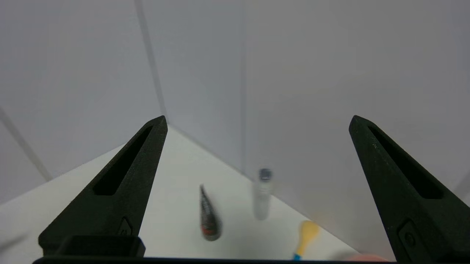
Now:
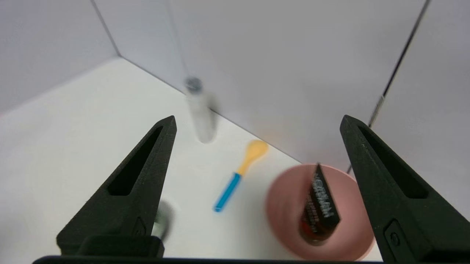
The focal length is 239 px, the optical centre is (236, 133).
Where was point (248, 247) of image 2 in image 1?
out of view
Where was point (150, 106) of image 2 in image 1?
[203, 178]
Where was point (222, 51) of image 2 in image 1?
[290, 147]
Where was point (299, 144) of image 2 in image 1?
[353, 231]
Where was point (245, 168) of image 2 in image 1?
[302, 248]
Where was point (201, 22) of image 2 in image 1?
[274, 123]
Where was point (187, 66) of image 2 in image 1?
[245, 148]
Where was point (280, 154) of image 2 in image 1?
[331, 236]
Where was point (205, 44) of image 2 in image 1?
[272, 138]
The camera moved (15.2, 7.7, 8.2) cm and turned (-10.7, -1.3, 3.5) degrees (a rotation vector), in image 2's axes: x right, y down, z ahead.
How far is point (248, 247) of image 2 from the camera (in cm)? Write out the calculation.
Same point in image 1: out of view, so can't triangulate
Depth ≈ 37.8 cm
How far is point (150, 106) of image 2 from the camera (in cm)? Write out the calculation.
Same point in image 1: (203, 178)
Lens distortion: small
With the camera's turn undone = (203, 178) rotated by (10.7, 1.3, -3.5) degrees = (210, 135)
Parallax in x = 210 - 150 = 60 px
Pixels from centre = 210 - 236 = -26 px
Depth = (focal length × move right - pixels from centre × move ahead) / parallax = (239 × 15.2 - (-26) × 8.2) / 60 = (3632.8 - (-213.2)) / 60 = 3846 / 60 = 64.1 cm
